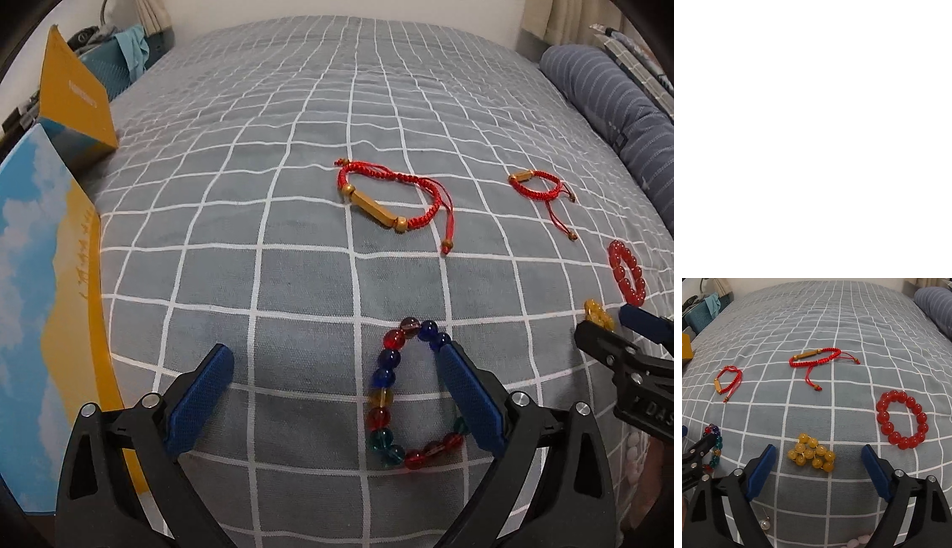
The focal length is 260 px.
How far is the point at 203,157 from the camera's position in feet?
0.607

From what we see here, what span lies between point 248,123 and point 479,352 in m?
0.270

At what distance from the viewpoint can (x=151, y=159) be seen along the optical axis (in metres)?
0.197

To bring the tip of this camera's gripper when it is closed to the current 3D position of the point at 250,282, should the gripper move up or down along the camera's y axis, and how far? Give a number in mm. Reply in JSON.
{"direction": "up", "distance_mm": 32}

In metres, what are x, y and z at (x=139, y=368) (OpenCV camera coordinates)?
(-0.103, 0.048, 0.100)

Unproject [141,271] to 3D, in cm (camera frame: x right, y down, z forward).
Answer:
(-12.0, -0.4, 12.8)

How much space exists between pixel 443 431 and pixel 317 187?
0.154 meters

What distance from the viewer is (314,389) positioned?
0.103m

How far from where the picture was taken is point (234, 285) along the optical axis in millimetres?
124

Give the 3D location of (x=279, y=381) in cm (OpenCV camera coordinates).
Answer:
(-2.4, 4.5, 10.4)

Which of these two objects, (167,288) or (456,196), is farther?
(456,196)

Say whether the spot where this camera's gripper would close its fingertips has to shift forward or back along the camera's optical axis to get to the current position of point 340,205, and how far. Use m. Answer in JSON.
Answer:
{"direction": "forward", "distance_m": 0.020}

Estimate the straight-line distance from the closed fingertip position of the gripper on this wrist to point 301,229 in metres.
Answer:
0.065

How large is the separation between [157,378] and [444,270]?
0.158 meters

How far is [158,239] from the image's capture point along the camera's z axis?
0.140 meters

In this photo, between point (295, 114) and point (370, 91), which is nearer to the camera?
point (295, 114)

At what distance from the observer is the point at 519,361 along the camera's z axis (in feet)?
0.340

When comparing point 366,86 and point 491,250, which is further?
point 366,86

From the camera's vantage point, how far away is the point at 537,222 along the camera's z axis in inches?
5.69

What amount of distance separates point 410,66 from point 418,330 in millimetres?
513

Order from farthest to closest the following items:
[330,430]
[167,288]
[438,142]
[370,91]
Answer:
[370,91] → [438,142] → [167,288] → [330,430]

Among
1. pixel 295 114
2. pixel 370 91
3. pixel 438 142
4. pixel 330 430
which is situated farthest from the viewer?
pixel 370 91

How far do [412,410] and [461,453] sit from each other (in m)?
0.034

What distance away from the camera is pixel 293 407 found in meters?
0.099

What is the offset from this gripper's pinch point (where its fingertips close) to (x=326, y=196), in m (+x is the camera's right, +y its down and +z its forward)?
(-0.005, -0.085, 0.024)

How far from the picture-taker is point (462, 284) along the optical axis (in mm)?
124

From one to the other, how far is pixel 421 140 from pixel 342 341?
0.185 metres
